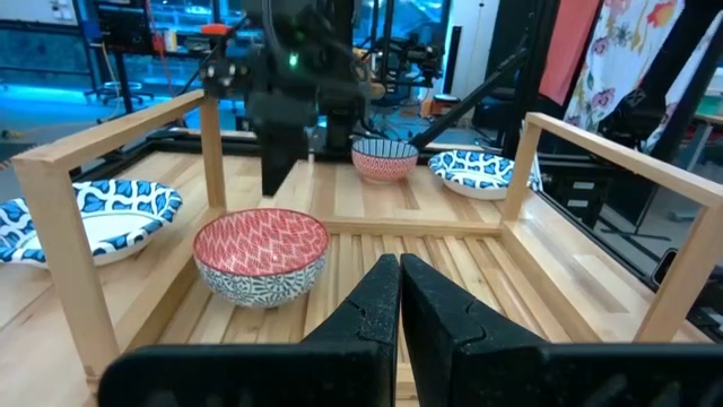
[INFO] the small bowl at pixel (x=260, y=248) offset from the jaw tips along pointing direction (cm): 23.6
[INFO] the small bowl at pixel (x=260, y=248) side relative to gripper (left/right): left
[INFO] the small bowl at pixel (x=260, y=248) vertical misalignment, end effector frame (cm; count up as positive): -10.9
